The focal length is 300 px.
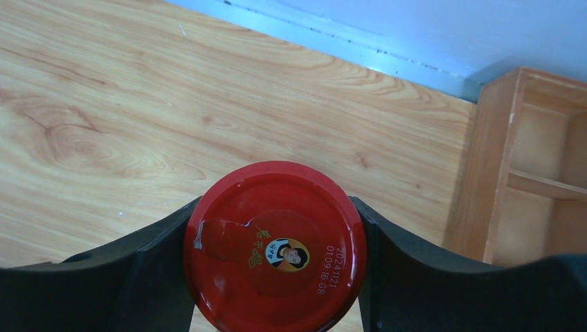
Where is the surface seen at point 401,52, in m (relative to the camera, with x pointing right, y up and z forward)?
(0.106, 0.107, 0.284)

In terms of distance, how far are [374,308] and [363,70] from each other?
9.43 inches

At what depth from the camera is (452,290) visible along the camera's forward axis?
4.9 centimetres

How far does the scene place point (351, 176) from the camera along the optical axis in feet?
0.904

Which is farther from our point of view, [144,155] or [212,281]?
[144,155]

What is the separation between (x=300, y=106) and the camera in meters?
0.280

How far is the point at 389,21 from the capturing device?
254 mm

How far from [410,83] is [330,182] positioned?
0.733ft

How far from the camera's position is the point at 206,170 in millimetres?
270

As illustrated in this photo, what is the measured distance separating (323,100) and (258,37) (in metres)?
0.088

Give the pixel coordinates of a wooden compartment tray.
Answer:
(533, 173)

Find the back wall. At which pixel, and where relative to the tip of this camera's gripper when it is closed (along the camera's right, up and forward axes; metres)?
(387, 34), offset (0.095, 0.138, 0.121)

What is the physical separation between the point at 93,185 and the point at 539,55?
39.4 cm

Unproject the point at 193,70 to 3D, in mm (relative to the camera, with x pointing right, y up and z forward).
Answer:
(-92, 89, 280)

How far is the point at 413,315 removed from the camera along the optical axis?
2.56 inches

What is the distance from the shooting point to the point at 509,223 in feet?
0.895

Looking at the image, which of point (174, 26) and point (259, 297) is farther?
point (174, 26)

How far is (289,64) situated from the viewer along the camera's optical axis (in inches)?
11.19

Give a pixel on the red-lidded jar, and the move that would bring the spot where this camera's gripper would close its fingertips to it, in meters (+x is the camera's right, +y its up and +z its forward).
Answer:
[275, 245], offset (0.001, -0.008, -0.048)

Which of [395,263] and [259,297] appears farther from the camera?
[259,297]
